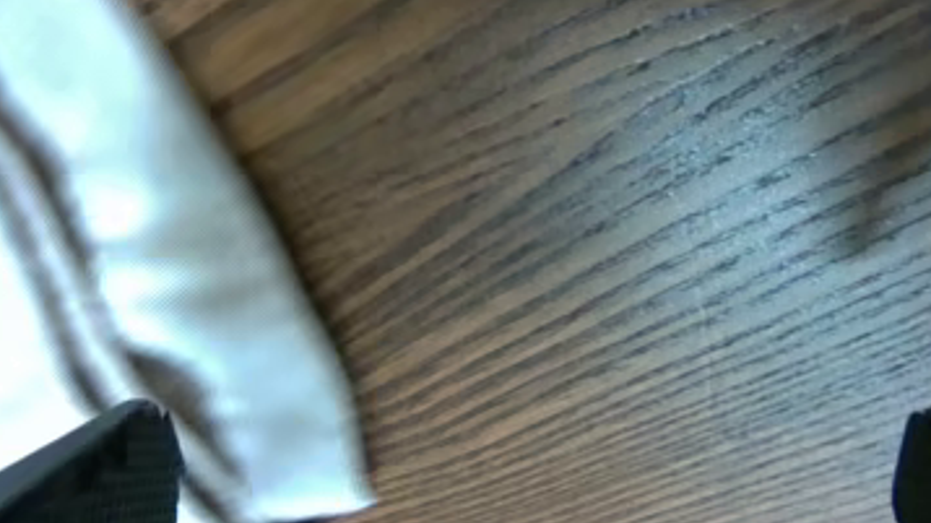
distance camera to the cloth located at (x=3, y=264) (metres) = 0.131
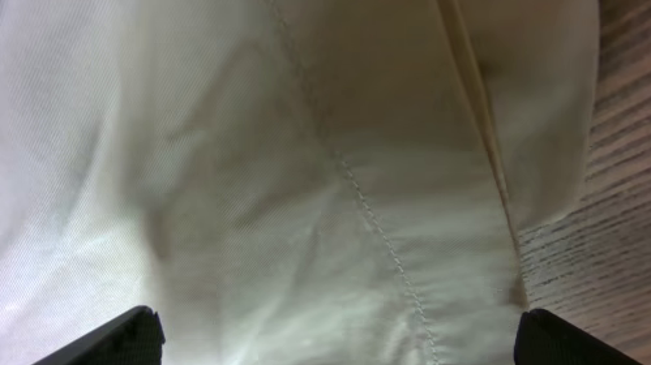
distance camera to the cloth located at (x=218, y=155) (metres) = 0.108
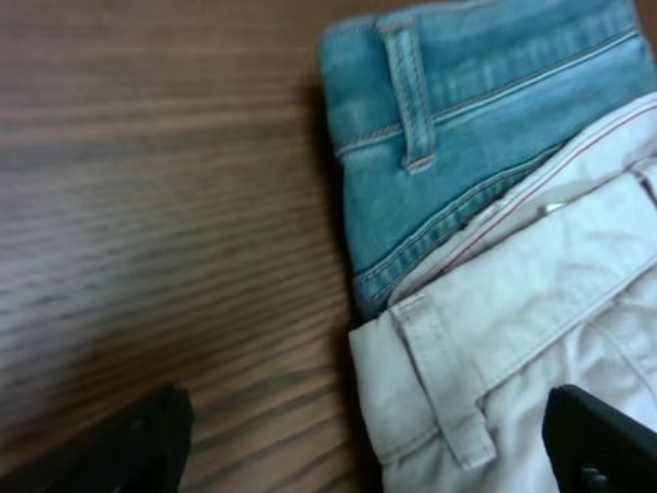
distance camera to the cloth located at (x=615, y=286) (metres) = 0.164
